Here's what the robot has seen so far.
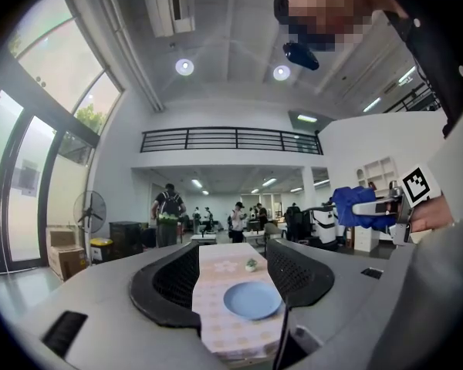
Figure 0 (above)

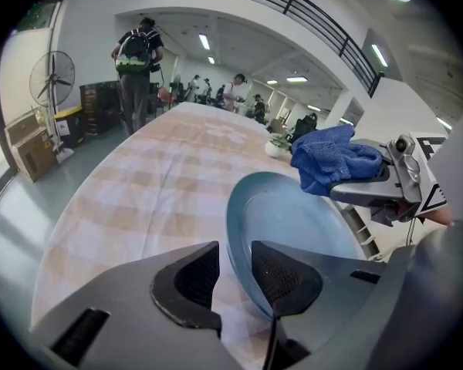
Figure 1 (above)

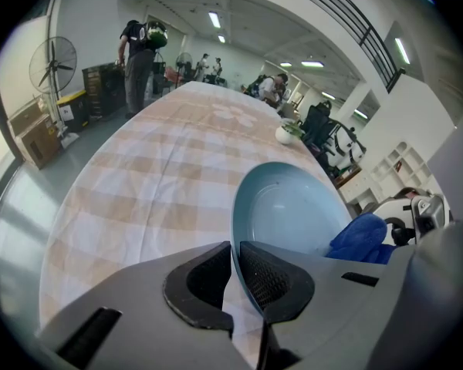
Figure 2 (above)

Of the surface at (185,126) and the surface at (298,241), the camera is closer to the surface at (298,241).
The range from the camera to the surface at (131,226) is 10 cm.
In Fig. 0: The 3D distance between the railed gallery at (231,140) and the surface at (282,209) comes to 440 cm.
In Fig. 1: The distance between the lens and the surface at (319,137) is 12 cm.
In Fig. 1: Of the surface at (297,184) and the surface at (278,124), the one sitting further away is the surface at (278,124).
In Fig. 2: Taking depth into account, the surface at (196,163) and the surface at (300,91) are 609 cm apart.
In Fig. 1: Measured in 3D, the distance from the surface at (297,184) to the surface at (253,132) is 42 cm.
